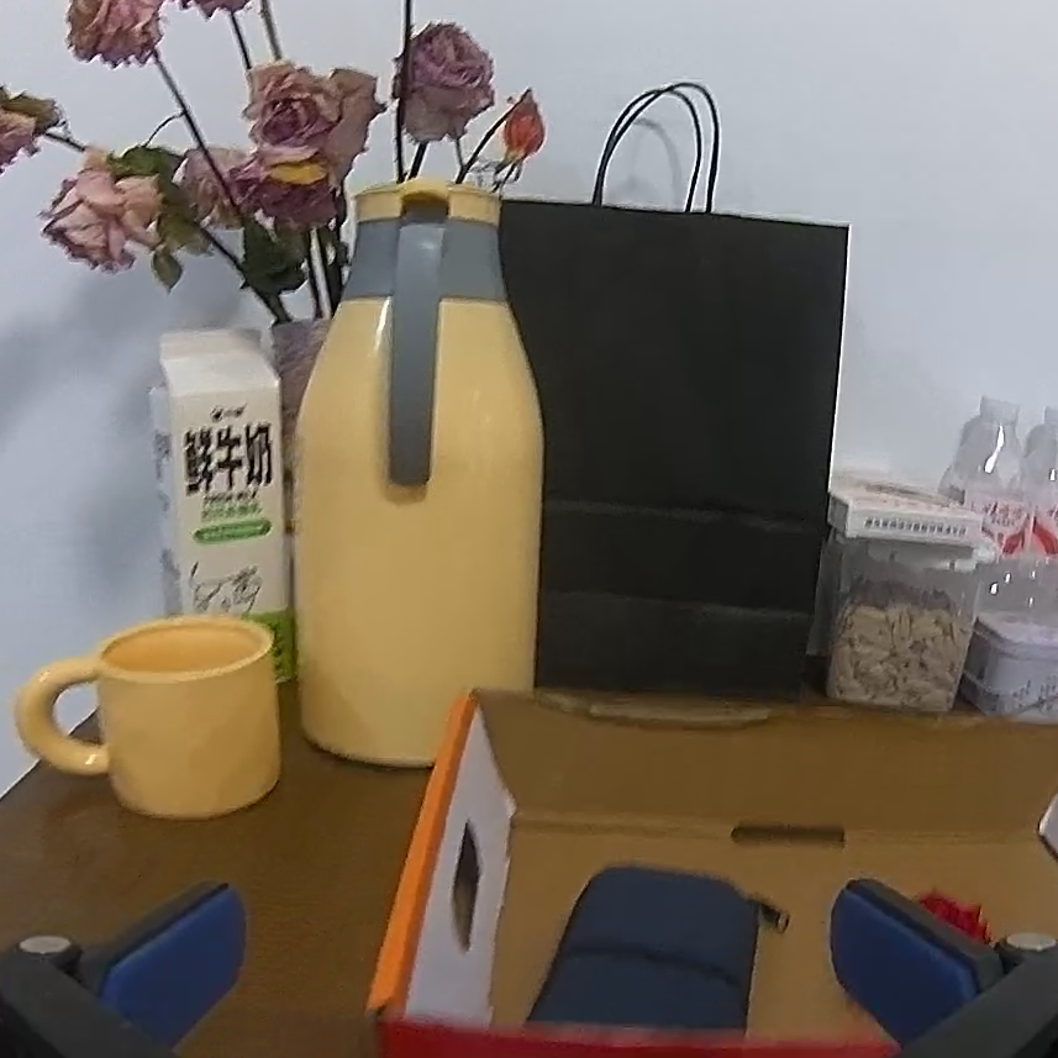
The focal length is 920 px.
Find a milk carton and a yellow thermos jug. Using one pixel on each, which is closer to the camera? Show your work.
Milk carton: at (225, 491), depth: about 54.9 cm
Yellow thermos jug: at (422, 504), depth: about 45.6 cm
Comparison: 45.6 < 54.9
Closer: yellow thermos jug
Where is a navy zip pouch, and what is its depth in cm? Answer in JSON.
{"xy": [657, 948], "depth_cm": 31.2}
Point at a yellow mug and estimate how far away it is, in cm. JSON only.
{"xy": [175, 720], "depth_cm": 41.8}
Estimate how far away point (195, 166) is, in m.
0.519
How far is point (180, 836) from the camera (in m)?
0.421
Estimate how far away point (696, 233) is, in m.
0.544
